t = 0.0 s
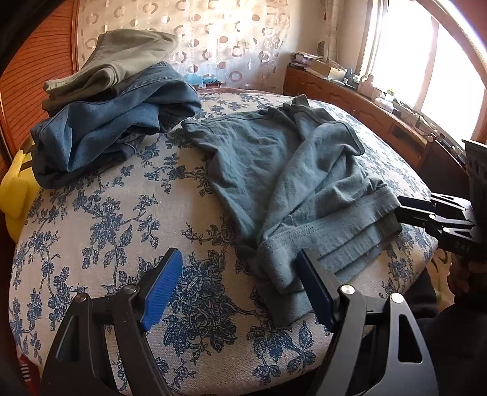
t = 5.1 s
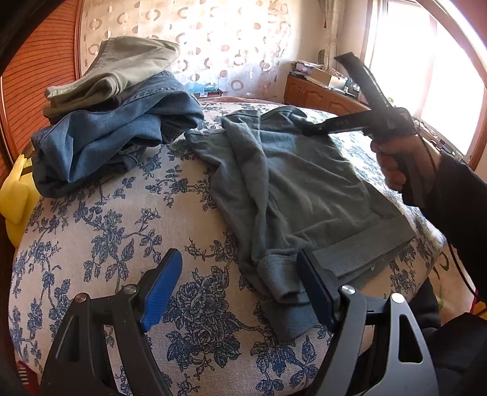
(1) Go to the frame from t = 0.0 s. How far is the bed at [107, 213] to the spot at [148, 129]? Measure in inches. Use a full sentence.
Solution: The distance separating the bed at [107, 213] and the spot at [148, 129] is roughly 3.5 inches.
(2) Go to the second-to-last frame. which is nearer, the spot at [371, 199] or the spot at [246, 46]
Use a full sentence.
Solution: Between the spot at [371, 199] and the spot at [246, 46], the lens is nearest to the spot at [371, 199].
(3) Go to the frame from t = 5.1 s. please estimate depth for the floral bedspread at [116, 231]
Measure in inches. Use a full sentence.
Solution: The camera sees the floral bedspread at [116, 231] at a depth of 5.2 inches.
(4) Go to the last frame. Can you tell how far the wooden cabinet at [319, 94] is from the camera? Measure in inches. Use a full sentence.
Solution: The wooden cabinet at [319, 94] has a depth from the camera of 58.7 inches.
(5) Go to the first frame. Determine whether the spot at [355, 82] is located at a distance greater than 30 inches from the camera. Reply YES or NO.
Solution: YES
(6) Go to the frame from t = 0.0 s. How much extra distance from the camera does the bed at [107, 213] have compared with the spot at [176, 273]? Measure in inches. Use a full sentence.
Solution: Measured from the camera, the bed at [107, 213] sits behind the spot at [176, 273] by 1.2 inches.
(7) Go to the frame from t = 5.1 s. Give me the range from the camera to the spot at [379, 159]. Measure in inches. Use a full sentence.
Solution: The spot at [379, 159] has a depth from the camera of 7.1 inches.
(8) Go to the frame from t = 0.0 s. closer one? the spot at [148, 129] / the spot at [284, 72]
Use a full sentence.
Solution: Comparing how far the spot at [148, 129] and the spot at [284, 72] are from the camera, the nearer is the spot at [148, 129].
